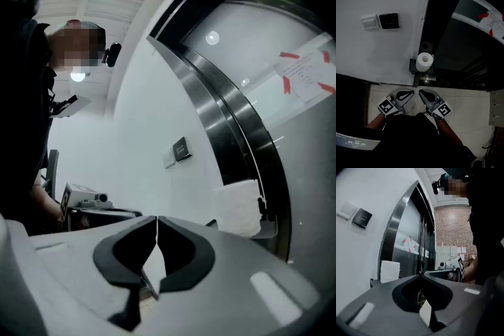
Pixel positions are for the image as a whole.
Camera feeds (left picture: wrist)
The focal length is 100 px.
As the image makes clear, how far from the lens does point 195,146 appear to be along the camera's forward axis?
0.412 m

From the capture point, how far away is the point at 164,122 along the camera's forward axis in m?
0.594

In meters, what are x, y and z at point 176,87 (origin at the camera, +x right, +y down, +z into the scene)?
(0.063, -0.480, 0.494)

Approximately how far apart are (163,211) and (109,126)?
3198 millimetres

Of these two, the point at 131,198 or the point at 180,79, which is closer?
the point at 180,79

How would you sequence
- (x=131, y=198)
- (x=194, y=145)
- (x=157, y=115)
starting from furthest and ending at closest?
(x=131, y=198), (x=157, y=115), (x=194, y=145)

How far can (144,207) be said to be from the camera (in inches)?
30.70

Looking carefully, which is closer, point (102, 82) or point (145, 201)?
point (145, 201)

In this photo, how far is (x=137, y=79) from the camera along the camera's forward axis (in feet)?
3.556

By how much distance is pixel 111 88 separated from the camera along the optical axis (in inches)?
97.18

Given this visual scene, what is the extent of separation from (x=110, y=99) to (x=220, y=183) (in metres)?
4.156

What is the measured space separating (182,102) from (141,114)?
22.07 inches

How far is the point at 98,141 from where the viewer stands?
2383 mm

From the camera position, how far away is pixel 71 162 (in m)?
1.861

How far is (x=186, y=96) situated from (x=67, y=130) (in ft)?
11.430

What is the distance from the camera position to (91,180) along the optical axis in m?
2.012

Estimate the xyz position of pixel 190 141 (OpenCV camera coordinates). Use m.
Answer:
(0.102, -0.118, 0.435)
